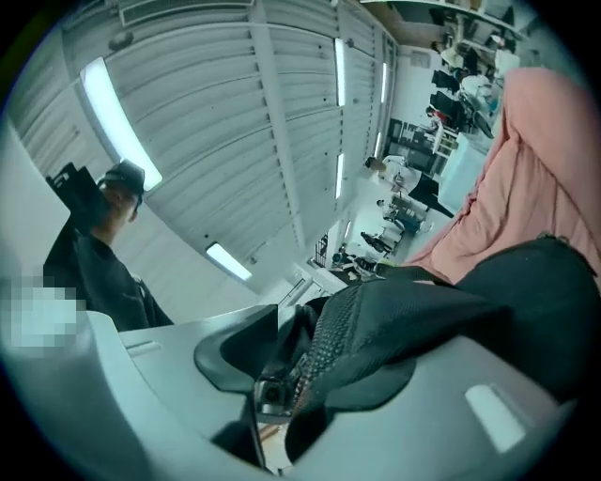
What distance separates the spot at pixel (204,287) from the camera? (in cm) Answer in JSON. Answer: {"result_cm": 232.6}
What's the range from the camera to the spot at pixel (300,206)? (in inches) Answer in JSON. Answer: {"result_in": 137.2}
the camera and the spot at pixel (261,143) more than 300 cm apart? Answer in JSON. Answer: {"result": false}
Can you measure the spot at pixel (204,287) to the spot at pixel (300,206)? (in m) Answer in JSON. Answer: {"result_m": 2.786}
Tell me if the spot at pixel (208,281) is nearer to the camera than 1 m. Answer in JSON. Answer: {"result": false}
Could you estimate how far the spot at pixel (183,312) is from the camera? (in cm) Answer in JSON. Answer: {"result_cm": 212.5}
